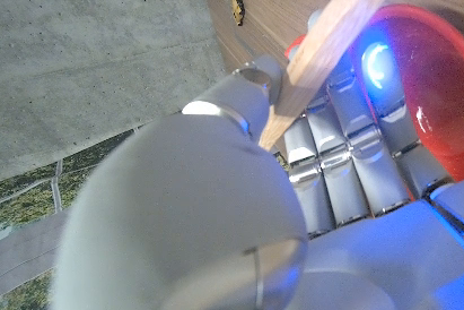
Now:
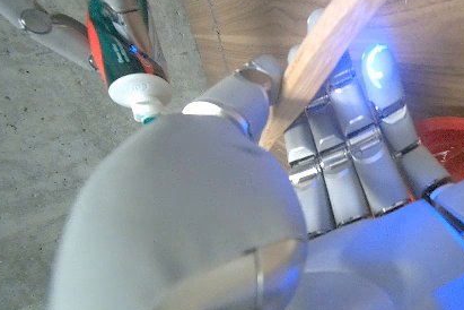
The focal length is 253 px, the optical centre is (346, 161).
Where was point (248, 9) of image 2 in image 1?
out of view
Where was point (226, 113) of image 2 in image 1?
on the gripper
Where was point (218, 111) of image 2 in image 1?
on the gripper
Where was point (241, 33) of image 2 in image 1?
out of view
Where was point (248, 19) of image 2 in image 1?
out of view
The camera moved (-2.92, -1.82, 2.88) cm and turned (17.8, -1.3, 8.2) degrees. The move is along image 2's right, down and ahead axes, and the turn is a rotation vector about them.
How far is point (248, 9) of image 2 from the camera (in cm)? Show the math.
In image 1: out of view, so can't triangulate
Depth ≈ 40.4 cm
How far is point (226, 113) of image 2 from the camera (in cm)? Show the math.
In image 1: it moves with the camera, so can't triangulate
Depth ≈ 7.3 cm
